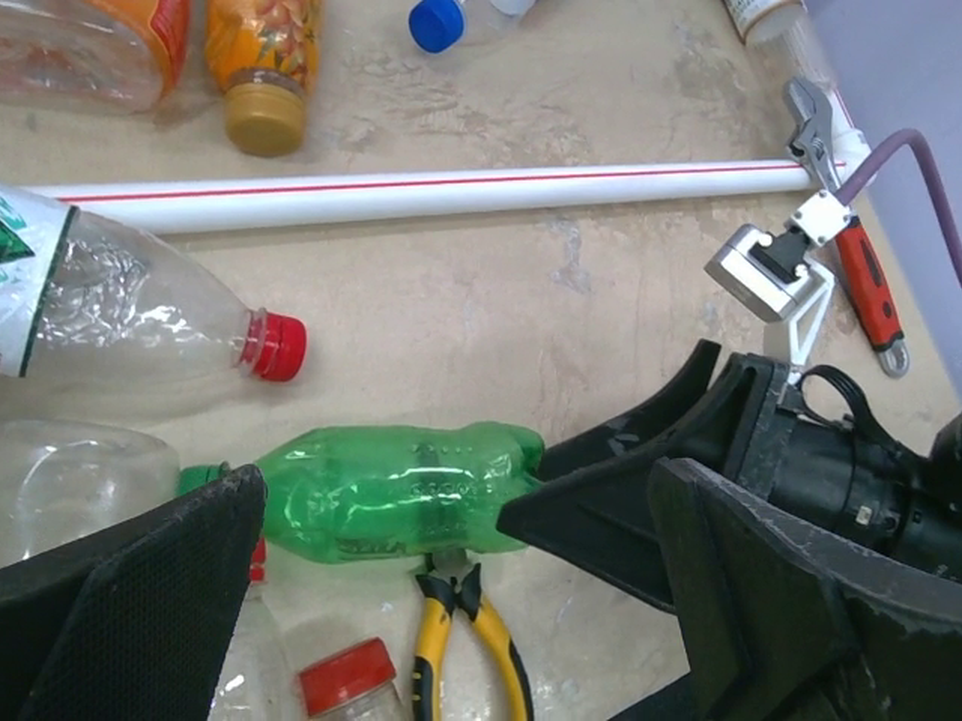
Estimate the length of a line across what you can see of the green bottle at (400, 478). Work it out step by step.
Real span: about 5.7 cm
Opposite edges: (399, 426), (403, 555)
Span in the image = sqrt((403 - 399)^2 + (555 - 426)^2) = 129 px
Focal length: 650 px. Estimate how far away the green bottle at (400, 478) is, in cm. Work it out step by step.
Distance from the camera = focal length * real span / span in the image = 650 * 5.7 / 129 = 28.7 cm
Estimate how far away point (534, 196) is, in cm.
40.4
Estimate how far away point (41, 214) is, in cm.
24.1
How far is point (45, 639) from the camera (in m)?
0.071
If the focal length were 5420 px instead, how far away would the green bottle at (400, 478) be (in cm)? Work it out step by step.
Distance from the camera = focal length * real span / span in the image = 5420 * 5.7 / 129 = 239.5 cm
